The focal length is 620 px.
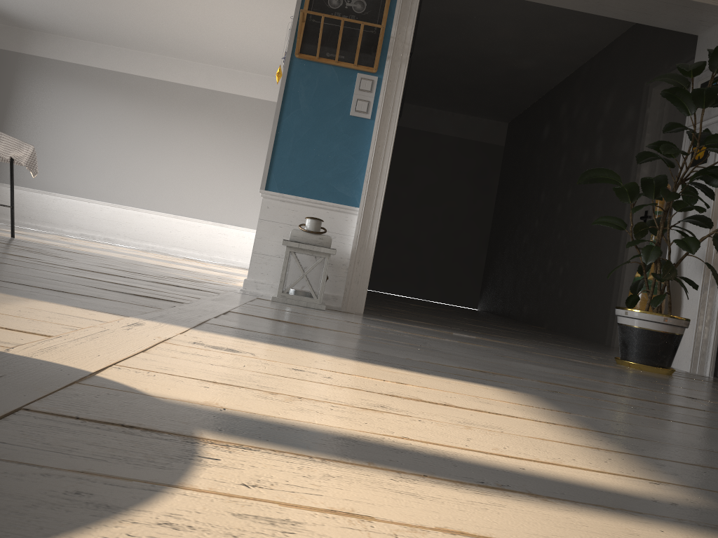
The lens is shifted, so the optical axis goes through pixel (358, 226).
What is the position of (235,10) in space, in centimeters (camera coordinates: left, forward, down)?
(145, 728, -254)

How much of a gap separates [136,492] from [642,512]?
59cm

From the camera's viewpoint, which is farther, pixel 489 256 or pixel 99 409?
pixel 489 256

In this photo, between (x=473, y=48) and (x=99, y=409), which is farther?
(x=473, y=48)

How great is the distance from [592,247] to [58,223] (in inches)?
300

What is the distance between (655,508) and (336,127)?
3052 mm

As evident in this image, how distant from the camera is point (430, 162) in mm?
9767

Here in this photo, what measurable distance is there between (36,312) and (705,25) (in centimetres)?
429

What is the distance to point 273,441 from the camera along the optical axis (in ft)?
2.50

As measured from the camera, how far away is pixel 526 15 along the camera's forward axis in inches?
239

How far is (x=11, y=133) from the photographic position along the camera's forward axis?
31.0 feet

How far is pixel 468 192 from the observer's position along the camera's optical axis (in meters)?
9.77

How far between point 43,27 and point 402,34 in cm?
775

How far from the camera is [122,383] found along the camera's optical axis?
0.92 metres

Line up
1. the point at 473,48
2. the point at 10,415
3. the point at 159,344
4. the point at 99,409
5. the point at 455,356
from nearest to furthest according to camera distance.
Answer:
1. the point at 10,415
2. the point at 99,409
3. the point at 159,344
4. the point at 455,356
5. the point at 473,48

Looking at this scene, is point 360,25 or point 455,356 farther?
point 360,25

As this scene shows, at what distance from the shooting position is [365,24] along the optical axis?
138 inches

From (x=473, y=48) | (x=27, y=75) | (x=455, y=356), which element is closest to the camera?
(x=455, y=356)

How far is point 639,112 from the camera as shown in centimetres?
541

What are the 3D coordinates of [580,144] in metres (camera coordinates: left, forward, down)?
(-2.37, 6.66, -0.88)

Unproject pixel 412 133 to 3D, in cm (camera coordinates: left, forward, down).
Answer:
(-85, 978, -147)

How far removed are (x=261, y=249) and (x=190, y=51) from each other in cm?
652

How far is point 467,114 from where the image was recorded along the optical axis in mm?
9812
